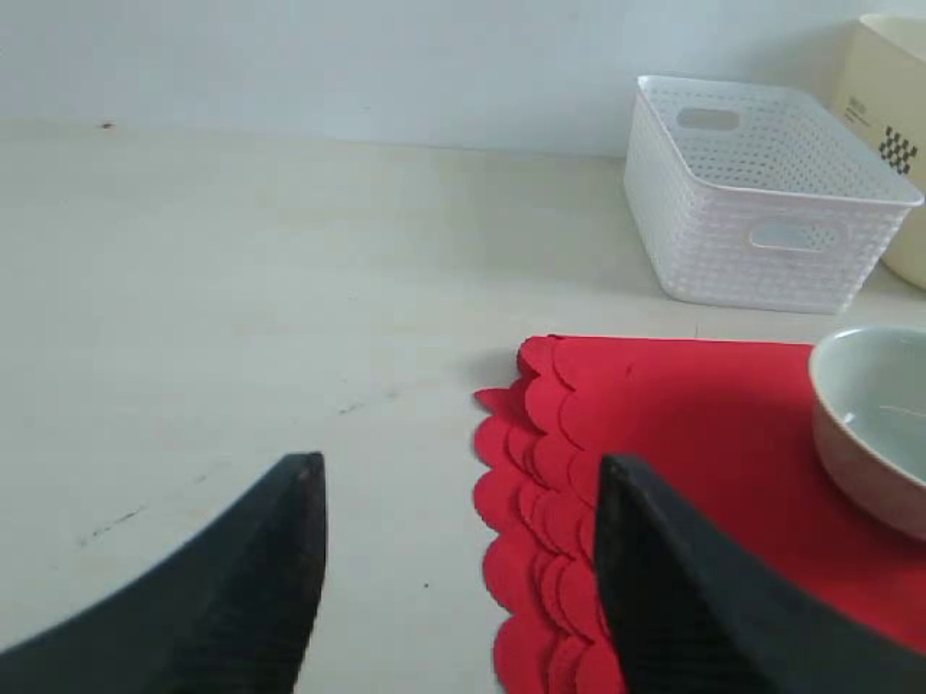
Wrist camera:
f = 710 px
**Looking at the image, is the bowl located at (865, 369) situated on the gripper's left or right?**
The bowl located at (865, 369) lies to the gripper's right.

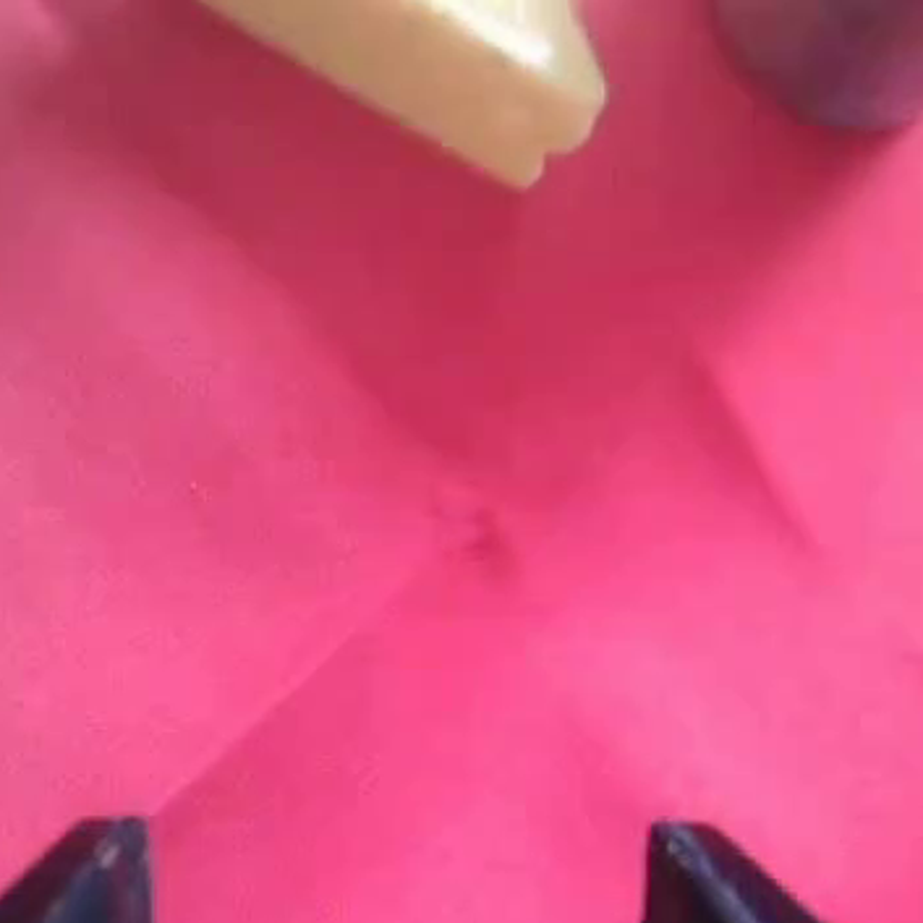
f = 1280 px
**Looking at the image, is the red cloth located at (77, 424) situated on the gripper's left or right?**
The red cloth located at (77, 424) lies to the gripper's left.

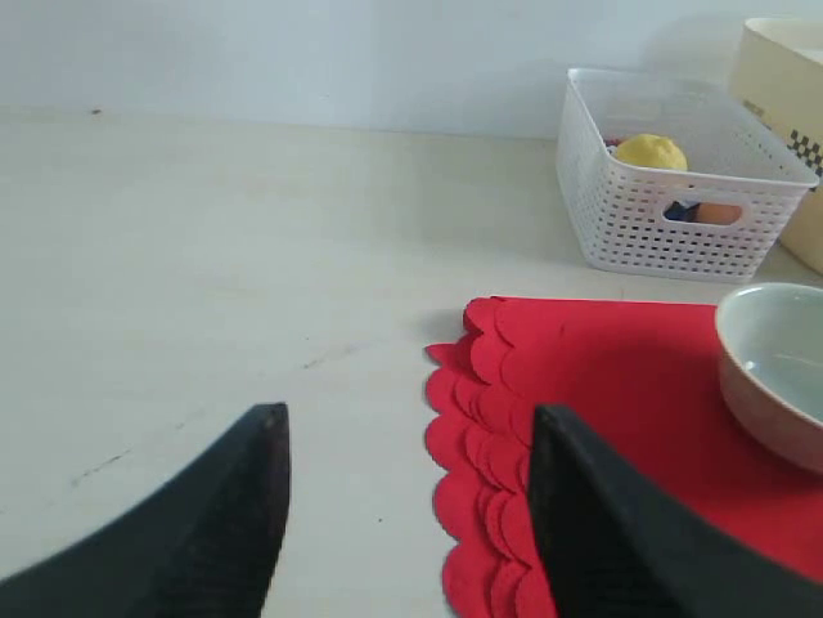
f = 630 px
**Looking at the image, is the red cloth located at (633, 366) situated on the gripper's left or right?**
The red cloth located at (633, 366) lies to the gripper's right.

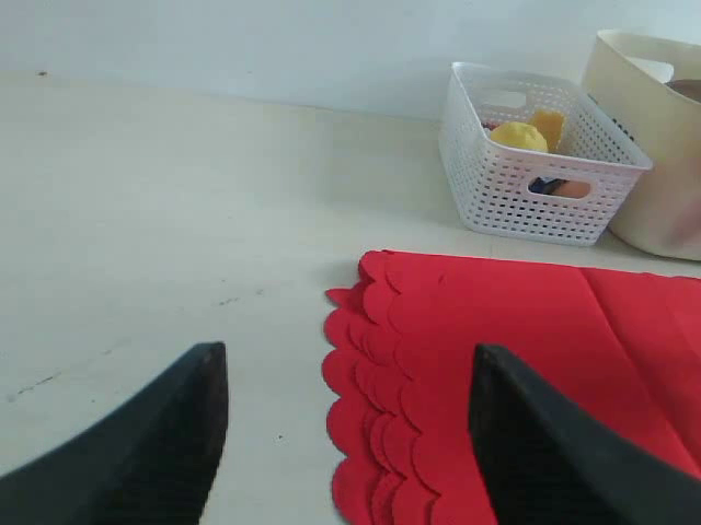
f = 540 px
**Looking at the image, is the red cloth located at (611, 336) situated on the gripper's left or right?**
The red cloth located at (611, 336) lies to the gripper's right.

